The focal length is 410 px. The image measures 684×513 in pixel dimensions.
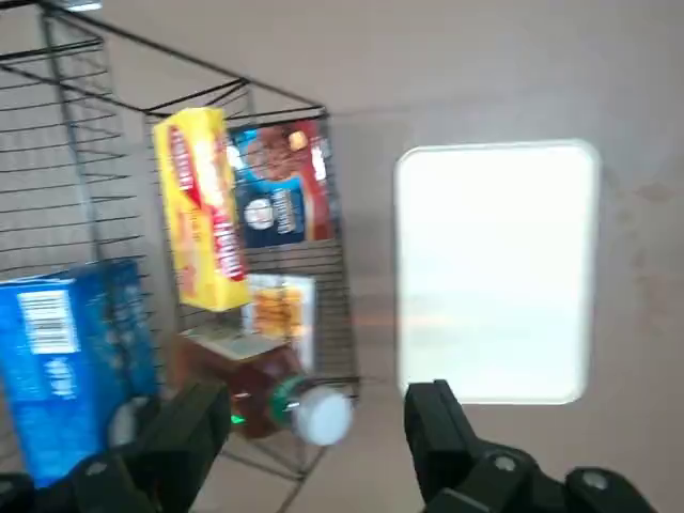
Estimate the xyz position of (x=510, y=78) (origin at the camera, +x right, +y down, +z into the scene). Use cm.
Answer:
(21.7, -24.1, 54.1)

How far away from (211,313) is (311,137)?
320 millimetres

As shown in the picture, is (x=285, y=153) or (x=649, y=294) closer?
(x=285, y=153)

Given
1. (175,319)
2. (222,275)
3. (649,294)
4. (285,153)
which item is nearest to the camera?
(222,275)

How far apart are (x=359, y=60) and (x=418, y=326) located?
0.39 metres

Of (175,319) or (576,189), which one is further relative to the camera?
(175,319)

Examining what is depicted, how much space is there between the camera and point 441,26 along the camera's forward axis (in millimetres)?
540

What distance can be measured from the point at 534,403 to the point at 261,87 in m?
0.61

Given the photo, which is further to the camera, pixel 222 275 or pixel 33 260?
pixel 33 260

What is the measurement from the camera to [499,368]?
61.1 cm

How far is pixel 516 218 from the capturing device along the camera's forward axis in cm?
57.0

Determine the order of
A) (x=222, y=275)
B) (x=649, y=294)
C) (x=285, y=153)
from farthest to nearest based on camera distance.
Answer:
(x=649, y=294) > (x=285, y=153) > (x=222, y=275)

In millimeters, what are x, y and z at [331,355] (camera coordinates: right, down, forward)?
(-21, 146, 639)

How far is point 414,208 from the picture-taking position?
1.916 feet

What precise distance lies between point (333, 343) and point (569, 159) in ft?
1.38

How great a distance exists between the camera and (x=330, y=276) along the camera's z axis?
2.022 feet

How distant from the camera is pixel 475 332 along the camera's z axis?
607 millimetres

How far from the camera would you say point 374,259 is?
60.5 centimetres

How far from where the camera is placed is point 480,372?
0.62 m

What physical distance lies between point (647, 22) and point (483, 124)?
22.5cm

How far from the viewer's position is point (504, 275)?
58.6 centimetres

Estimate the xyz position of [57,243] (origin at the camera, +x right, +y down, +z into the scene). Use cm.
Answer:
(-46.6, -2.9, 66.2)

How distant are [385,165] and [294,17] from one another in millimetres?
235
